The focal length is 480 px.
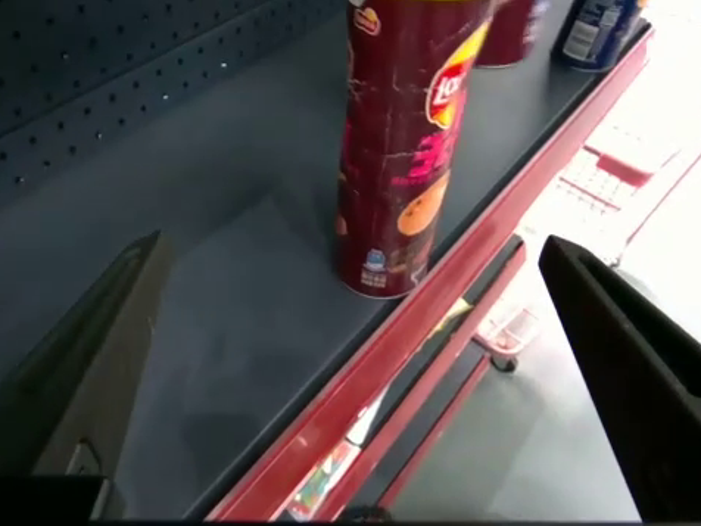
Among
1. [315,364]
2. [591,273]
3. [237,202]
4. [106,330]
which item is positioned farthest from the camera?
[237,202]

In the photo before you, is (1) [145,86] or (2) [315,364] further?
(1) [145,86]

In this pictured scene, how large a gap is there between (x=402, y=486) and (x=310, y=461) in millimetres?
801

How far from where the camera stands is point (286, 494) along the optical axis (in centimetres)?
27.9

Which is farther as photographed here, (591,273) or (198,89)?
(198,89)

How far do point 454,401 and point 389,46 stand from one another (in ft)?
3.405

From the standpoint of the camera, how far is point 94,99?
1.289 feet

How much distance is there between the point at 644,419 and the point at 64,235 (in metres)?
0.381

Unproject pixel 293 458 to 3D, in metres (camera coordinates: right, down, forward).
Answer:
(-0.033, 0.114, 0.277)

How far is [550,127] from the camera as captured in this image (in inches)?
18.02

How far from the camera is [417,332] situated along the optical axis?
0.353m

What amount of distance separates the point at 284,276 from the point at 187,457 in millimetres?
133

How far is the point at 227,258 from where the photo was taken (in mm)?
347

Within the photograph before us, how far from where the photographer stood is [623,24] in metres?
0.480

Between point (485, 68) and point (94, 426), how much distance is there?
528 mm

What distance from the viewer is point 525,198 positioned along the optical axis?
1.413 feet

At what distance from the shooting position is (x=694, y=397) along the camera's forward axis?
0.082 meters

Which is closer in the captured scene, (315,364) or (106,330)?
(106,330)

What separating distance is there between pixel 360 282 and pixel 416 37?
16.7 cm

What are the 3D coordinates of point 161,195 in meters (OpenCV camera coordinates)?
(-0.154, -0.054, 0.385)

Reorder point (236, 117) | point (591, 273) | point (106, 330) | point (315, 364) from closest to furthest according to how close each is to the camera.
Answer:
point (106, 330) < point (591, 273) < point (315, 364) < point (236, 117)

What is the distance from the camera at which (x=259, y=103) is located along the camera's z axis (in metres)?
0.466

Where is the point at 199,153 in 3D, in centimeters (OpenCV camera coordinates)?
(-13.2, -9.5, 41.8)
